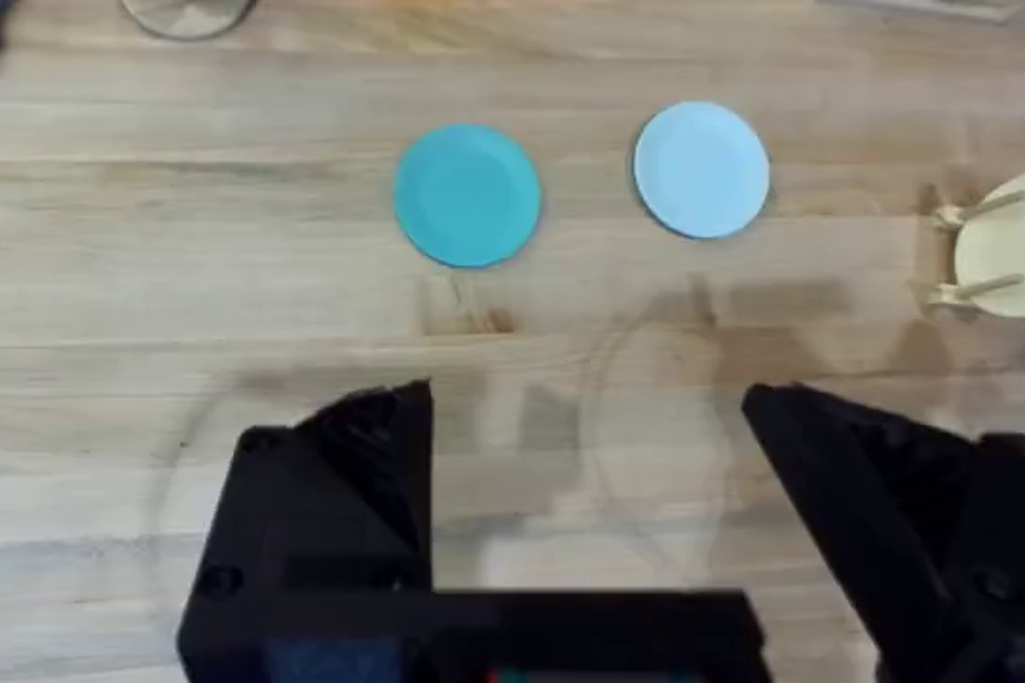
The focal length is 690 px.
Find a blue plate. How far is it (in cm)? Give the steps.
Location: (703, 167)
Edge pixels: (701, 101), (701, 238)
Size in the image = 238 - 101 = 137 px
Physical size ≈ 11.5 cm
Depth = focal length * physical size / size in the image = 690 * 11.5 / 137 = 57.9 cm
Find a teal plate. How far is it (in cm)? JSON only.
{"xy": [467, 196], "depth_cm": 54.1}
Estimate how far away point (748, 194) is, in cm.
56.4
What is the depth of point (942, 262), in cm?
58.6
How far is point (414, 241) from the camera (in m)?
0.532
